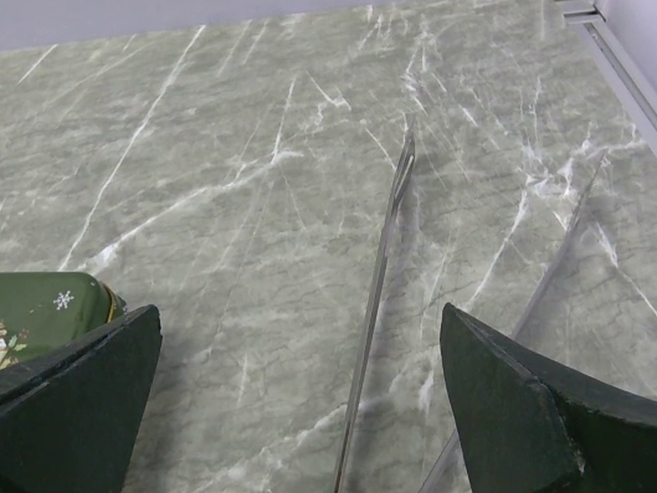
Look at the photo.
(1) Which of the spot at (359,42) and the spot at (196,455) is at the greater distance from the camera?
Solution: The farther one is the spot at (359,42).
(2) What is the depth value of the spot at (212,50)? Roughly is fine.
Solution: The depth is 446 mm.
(3) does the camera sit more than 1000 mm from the spot at (588,1)
(Y/N)
Solution: N
(4) camera to the spot at (90,22) distance pls
Roughly is fine.
Solution: About 466 mm.
(5) Which is nearer to us in this shot, the spot at (263,260) or the spot at (201,31)?
Solution: That's the spot at (263,260).
